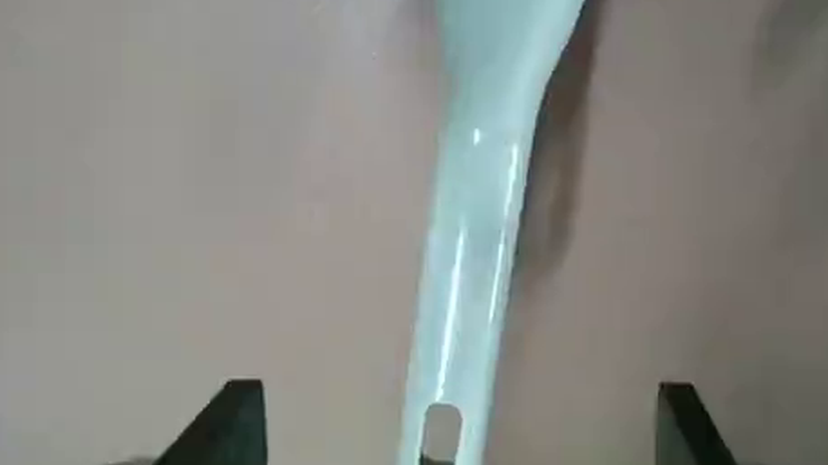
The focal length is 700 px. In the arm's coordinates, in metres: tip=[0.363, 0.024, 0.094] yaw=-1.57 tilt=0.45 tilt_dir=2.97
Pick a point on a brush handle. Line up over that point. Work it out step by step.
Brush handle: pixel (481, 180)
Where the gripper would land: (485, 277)
Gap right in the picture: about -0.002 m
Gap up in the picture: about 0.023 m
Picture right, in the arm's axes = (cos(yaw), sin(yaw)) = (cos(-1.57), sin(-1.57)) = (0.001, -1.000)
Picture up, in the arm's axes = (-sin(yaw), cos(yaw)) = (1.000, 0.001)
Move = gap right * picture right + gap up * picture up = -0.002 * (0.001, -1.000) + 0.023 * (1.000, 0.001) = (0.023, 0.002) m
New position = tip + move = (0.363, 0.024) + (0.023, 0.002) = (0.386, 0.026) m
Distance to move = sqrt(0.023^2 + 0.002^2) = 0.023 m
Already lined up (within 0.02 m)? 0.023 >= 0.02, so no
